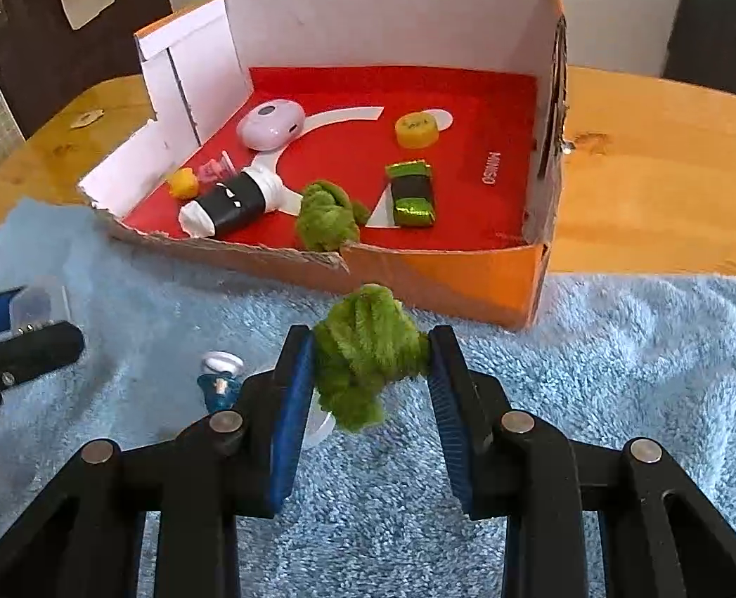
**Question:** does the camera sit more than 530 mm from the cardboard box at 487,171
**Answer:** no

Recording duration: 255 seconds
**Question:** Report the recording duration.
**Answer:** 255 seconds

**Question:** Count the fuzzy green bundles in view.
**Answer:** Two

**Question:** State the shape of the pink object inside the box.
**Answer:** It is a rounded oval.

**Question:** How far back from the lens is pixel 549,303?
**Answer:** 181 mm

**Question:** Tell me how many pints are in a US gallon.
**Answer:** There are 8 pints in a US gallon.

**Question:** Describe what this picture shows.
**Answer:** A black gripper holds a fuzzy green bundle above a light blue towel, in front of an open box with a red bottom that holds several small items.

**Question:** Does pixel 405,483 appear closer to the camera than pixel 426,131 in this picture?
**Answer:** yes

